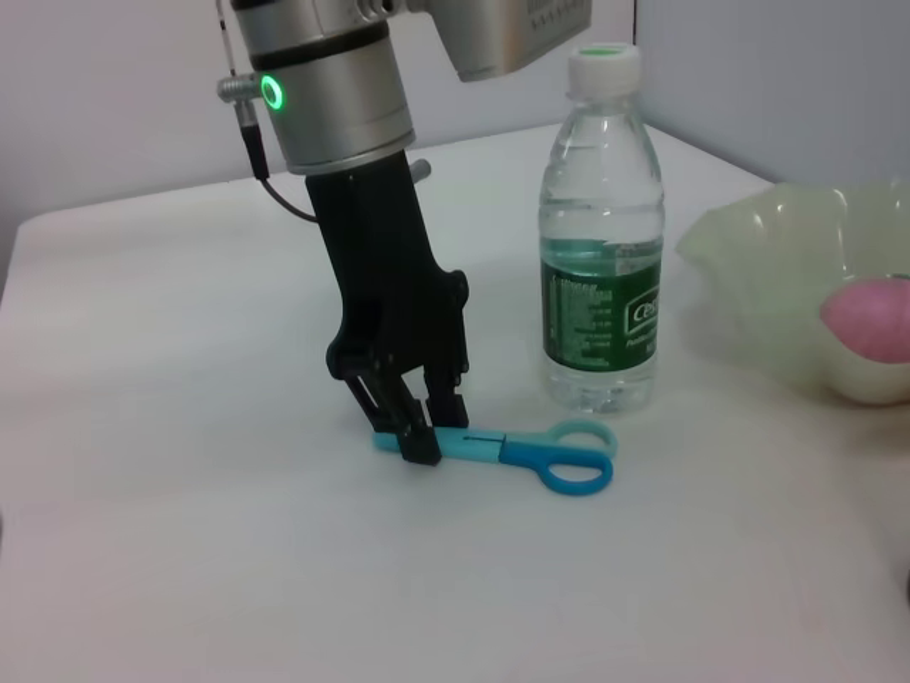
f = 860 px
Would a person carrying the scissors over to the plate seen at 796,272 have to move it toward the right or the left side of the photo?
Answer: right
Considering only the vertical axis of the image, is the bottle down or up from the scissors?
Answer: up
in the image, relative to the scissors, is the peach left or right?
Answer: right
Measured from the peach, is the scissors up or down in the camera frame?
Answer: down
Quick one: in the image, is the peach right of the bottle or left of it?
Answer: right
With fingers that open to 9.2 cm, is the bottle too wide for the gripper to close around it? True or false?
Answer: false
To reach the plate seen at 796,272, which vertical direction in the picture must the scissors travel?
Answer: up
